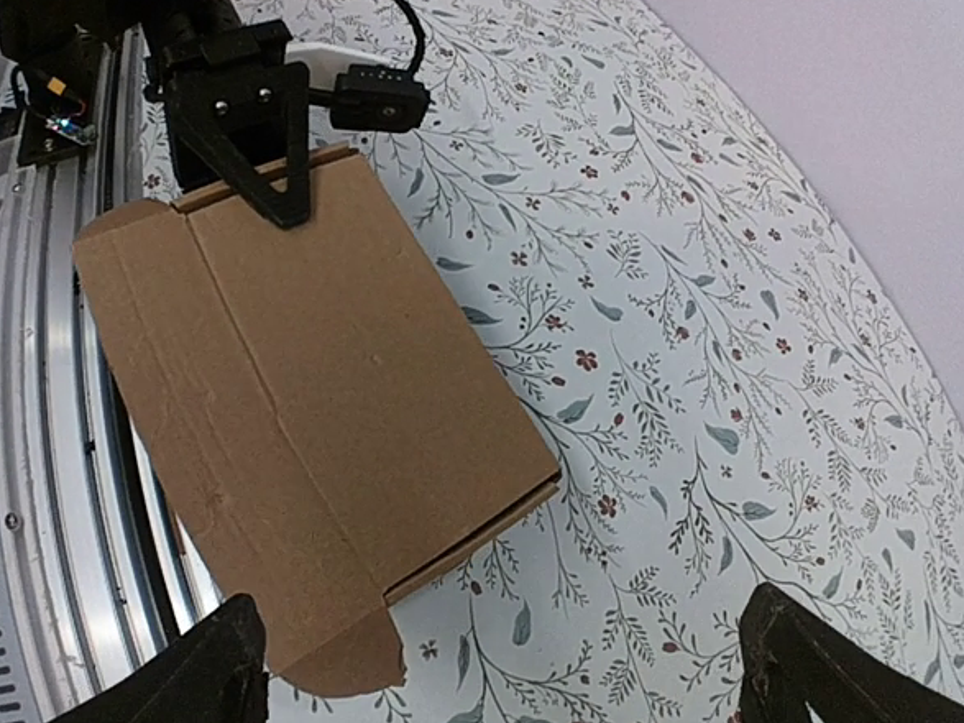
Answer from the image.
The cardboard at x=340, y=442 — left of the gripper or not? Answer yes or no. yes
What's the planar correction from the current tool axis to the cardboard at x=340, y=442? 5.7 cm to the left, 3.0 cm down
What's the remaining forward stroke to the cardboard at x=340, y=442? about 10.3 cm
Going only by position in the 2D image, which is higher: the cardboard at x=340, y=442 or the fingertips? the cardboard at x=340, y=442
